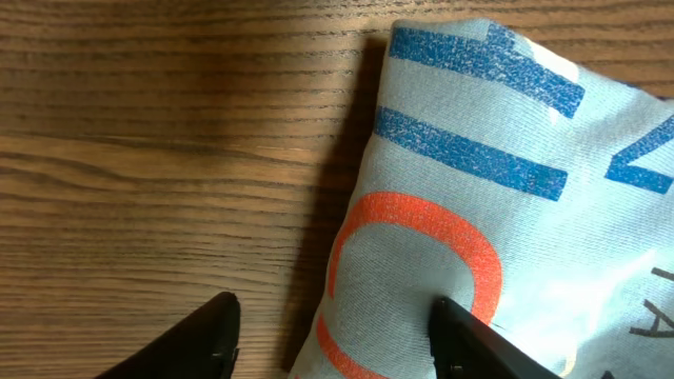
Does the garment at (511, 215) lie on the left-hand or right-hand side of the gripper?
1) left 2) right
2
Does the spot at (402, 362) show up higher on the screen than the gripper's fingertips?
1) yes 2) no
2
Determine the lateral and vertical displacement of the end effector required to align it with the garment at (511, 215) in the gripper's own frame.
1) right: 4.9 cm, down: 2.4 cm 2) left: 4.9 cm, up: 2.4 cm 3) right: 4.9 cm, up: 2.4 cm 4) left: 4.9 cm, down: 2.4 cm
3
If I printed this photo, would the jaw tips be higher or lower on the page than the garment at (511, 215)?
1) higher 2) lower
2
